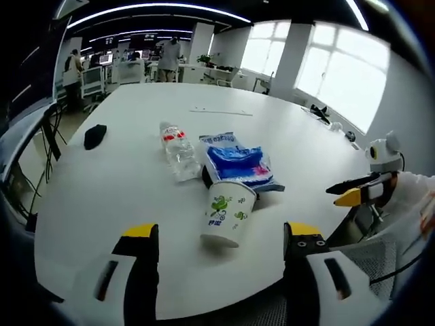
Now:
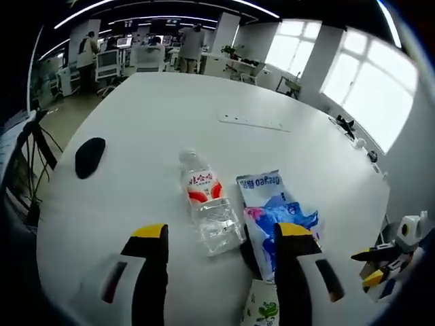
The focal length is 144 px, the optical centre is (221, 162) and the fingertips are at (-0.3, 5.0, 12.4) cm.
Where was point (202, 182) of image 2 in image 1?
[172, 131]
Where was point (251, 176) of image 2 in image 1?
[210, 136]
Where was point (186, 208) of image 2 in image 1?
[164, 157]
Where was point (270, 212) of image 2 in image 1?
[220, 149]
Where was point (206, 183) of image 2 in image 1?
[175, 131]
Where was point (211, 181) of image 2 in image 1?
[178, 131]
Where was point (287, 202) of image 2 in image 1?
[239, 149]
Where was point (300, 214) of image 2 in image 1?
[247, 151]
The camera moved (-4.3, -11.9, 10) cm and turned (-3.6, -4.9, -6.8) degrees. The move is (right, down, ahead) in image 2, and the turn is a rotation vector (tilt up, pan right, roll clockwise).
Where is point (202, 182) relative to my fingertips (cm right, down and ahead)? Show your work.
Same point in image 1: (172, 131)
Lens distortion: small
Corrected for the turn = (172, 131) rotated by (3.6, 4.9, 6.8) degrees = (189, 117)
Shift in y = 117 - 182 = -65 px
Pixels from centre = 117 - 162 = -45 px
Depth = (focal length * move down - pixels from centre * move ahead) / shift = (144 * (-11.9) - (-45) * 10) / (-65) = (-1713.6 - (-450)) / (-65) = -1263.6 / (-65) = 19.4 cm
Right of the camera = (x - centre x) * depth / focal length = (202 - 221) * 19.4 / 144 = -2.6 cm
Down from the camera = (y - centre y) * depth / focal length = (182 - 162) * 19.4 / 144 = 2.7 cm
Offset = (right, down, depth) - fingertips = (-2.6, 2.7, 19.4) - (-0.3, 5.0, 12.4) = (-2.3, -2.3, 7.0) cm
If I closed now, would that point be between the fingertips? no
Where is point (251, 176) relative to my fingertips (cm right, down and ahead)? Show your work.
Same point in image 1: (210, 136)
Lens distortion: small
Corrected for the turn = (210, 136) rotated by (3.6, 4.9, 6.8) degrees = (226, 126)
Shift in y = 126 - 176 = -50 px
Pixels from centre = 126 - 162 = -36 px
Depth = (focal length * move down - pixels from centre * move ahead) / shift = (144 * (-11.9) - (-36) * 10) / (-50) = (-1713.6 - (-360)) / (-50) = -1353.6 / (-50) = 27.1 cm
Right of the camera = (x - centre x) * depth / focal length = (251 - 221) * 27.1 / 144 = 5.6 cm
Down from the camera = (y - centre y) * depth / focal length = (176 - 162) * 27.1 / 144 = 2.6 cm
Offset = (right, down, depth) - fingertips = (5.6, 2.6, 27.1) - (-0.3, 5.0, 12.4) = (5.9, -2.4, 14.7) cm
If I closed now, would that point be between the fingertips? no
